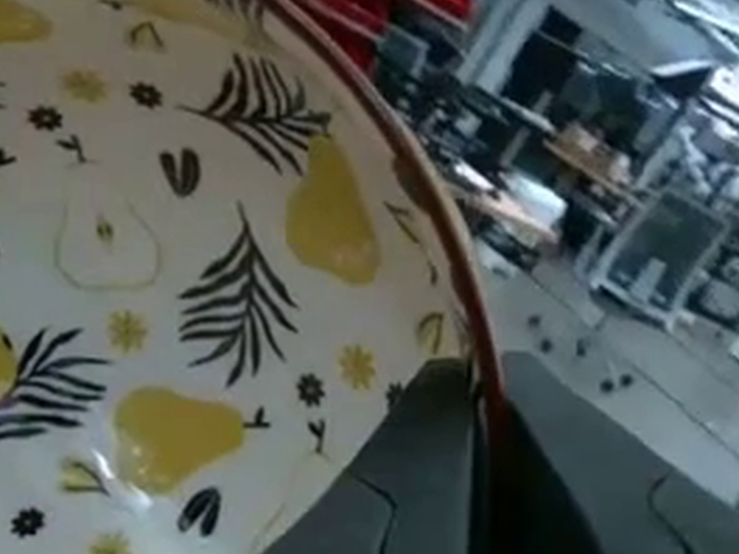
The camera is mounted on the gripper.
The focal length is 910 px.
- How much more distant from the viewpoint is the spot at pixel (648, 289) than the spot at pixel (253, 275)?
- With the spot at pixel (253, 275) set to zero depth, the spot at pixel (648, 289) sits at 458.7 cm.
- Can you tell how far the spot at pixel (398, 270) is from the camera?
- The spot at pixel (398, 270) is at a depth of 13.3 cm.
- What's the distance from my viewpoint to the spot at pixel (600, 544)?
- Along the camera's viewing axis, the spot at pixel (600, 544) is 6.3 cm out.
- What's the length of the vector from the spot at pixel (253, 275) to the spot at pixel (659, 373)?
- The estimated distance from the spot at pixel (659, 373) to the spot at pixel (253, 275) is 510.1 cm.
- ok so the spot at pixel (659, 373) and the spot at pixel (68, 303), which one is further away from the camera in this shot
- Depth comparison of the spot at pixel (659, 373) and the spot at pixel (68, 303): the farther is the spot at pixel (659, 373).
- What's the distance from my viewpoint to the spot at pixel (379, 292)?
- The depth of the spot at pixel (379, 292) is 13.6 cm.
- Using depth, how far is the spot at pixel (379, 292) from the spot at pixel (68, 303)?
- The spot at pixel (68, 303) lies at a distance from the spot at pixel (379, 292) of about 6.2 cm.
